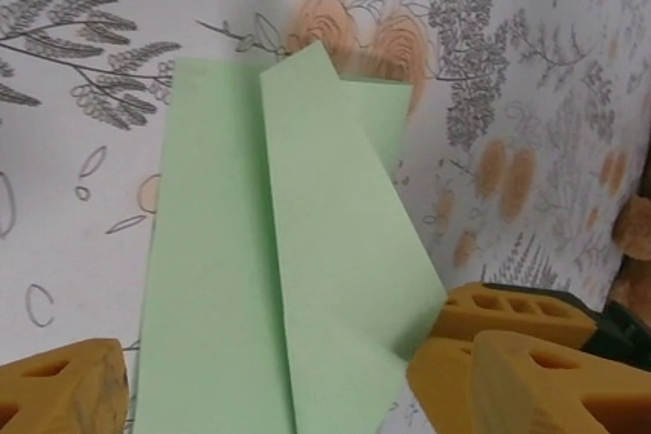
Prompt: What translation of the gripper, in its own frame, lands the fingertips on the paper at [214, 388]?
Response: left by 23mm / down by 68mm / forward by 56mm

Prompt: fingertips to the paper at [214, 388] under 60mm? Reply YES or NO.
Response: NO

